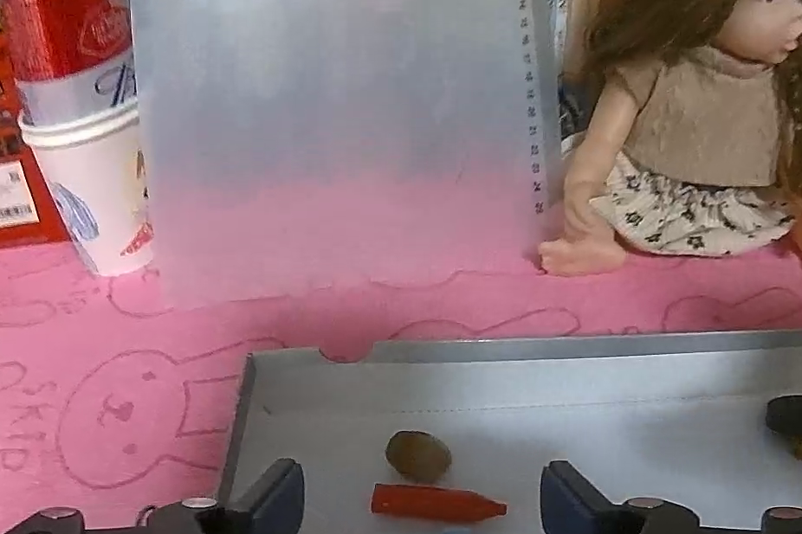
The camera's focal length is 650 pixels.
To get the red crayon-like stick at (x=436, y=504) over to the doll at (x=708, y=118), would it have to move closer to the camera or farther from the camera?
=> farther
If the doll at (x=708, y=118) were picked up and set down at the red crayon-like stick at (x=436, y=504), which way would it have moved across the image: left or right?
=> left
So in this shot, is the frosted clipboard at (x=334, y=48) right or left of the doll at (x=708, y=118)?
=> left
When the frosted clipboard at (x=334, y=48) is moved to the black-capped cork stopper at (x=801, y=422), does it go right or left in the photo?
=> right
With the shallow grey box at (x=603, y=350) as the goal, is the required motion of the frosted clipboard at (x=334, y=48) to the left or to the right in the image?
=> right
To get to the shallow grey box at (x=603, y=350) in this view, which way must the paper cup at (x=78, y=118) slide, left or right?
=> right
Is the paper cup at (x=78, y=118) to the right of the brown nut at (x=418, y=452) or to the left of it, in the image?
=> left
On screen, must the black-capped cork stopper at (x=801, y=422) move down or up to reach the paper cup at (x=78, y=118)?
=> up
